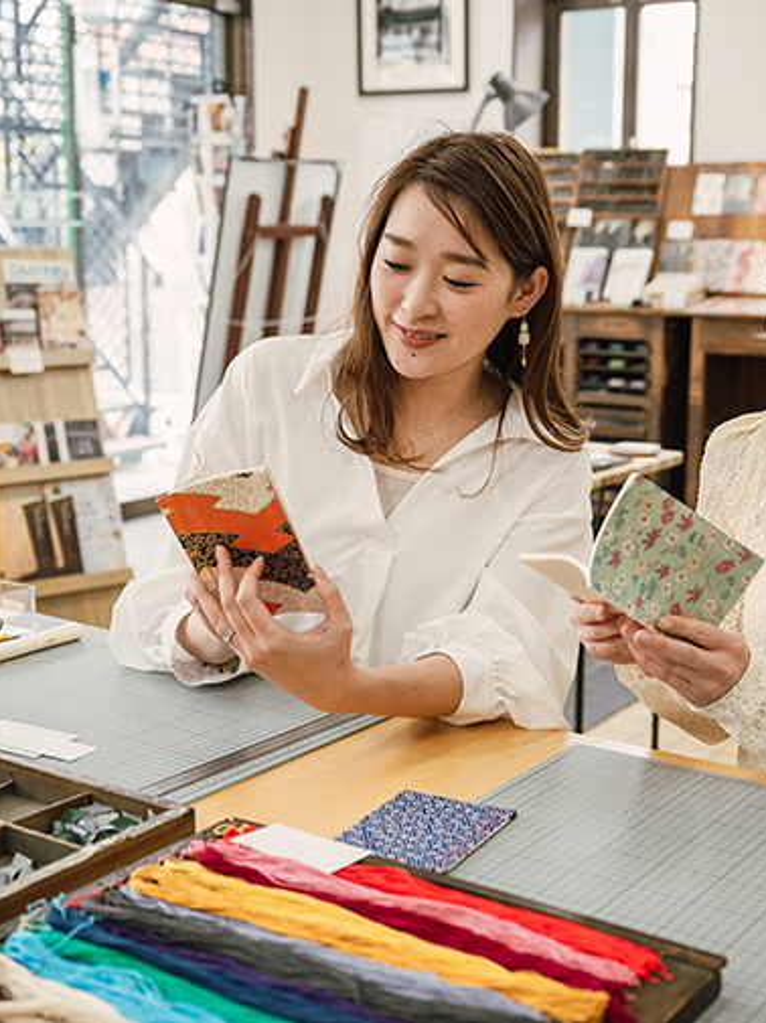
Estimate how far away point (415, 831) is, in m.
1.15
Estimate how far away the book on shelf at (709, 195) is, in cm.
544.9
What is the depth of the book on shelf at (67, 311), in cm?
416.4
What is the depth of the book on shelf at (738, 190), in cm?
538.3
